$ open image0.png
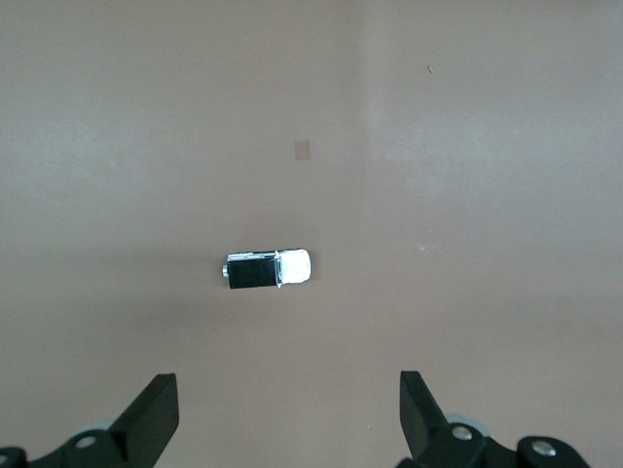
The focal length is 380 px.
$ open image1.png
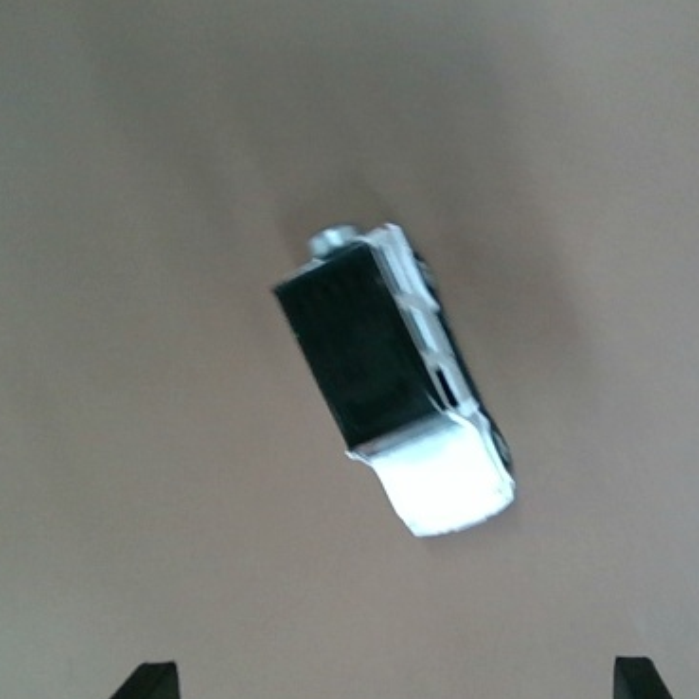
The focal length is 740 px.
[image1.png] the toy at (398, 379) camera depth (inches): 10.8
